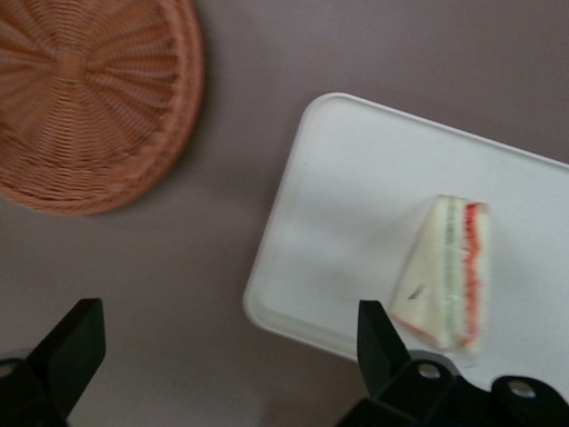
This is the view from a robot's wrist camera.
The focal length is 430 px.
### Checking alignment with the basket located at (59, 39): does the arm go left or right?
left

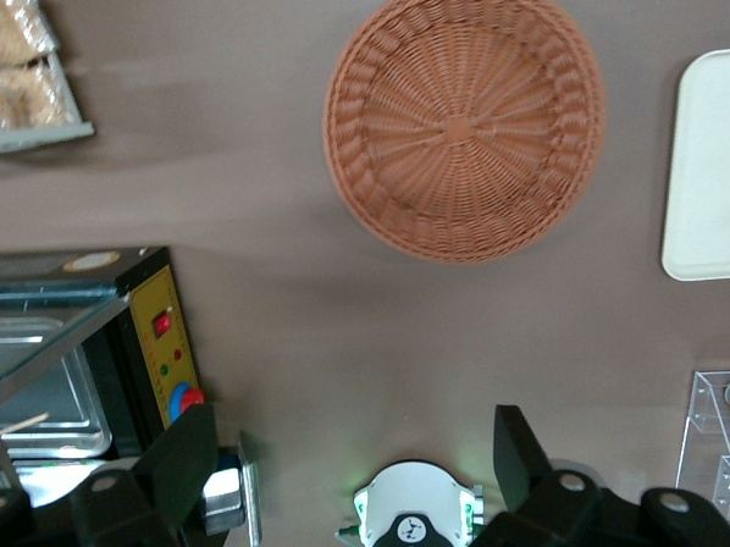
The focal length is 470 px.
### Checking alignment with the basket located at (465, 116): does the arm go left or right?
right

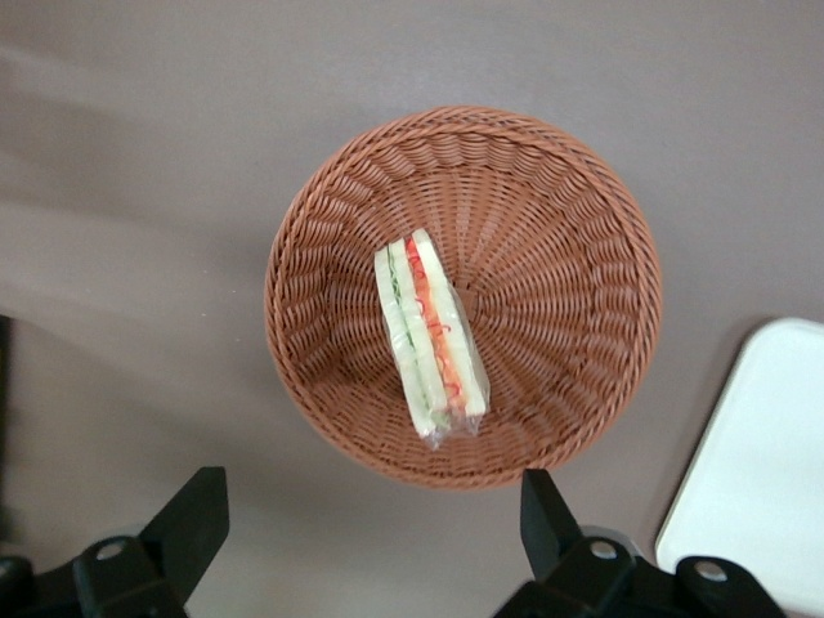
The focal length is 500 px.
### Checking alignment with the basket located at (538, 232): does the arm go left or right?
right

